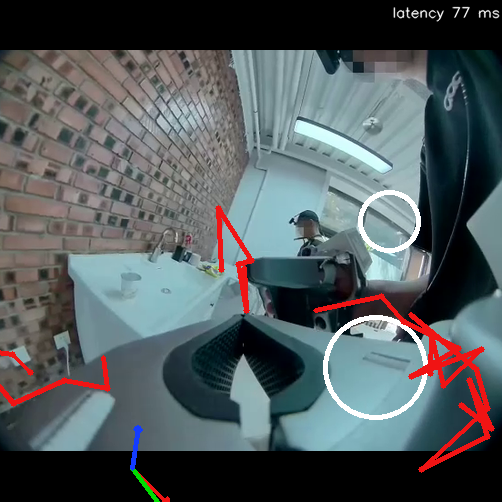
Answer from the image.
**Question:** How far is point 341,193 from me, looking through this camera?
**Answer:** 230.8 cm.

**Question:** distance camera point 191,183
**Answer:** 96.3 cm.

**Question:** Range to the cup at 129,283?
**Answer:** 36.7 cm.

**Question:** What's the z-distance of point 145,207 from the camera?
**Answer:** 63.5 cm.

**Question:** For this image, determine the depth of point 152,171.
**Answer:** 57.9 cm.

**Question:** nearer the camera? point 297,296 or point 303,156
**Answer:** Point 297,296.

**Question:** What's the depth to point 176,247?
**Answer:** 110.5 cm.

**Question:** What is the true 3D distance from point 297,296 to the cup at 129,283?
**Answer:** 51.9 cm.

